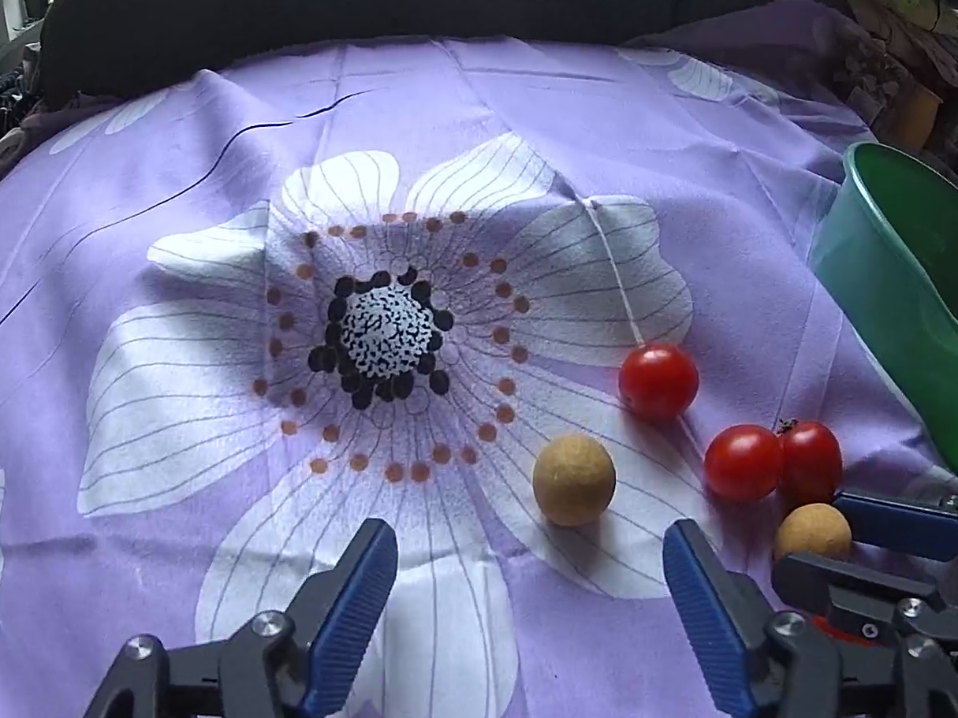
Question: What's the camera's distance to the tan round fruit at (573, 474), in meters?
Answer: ~0.136 m.

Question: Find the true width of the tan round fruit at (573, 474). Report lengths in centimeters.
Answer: ~2.4 cm.

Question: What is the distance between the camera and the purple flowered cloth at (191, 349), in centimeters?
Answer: ~13.7 cm.

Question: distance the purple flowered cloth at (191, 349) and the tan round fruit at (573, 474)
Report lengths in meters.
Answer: ~0.137 m.

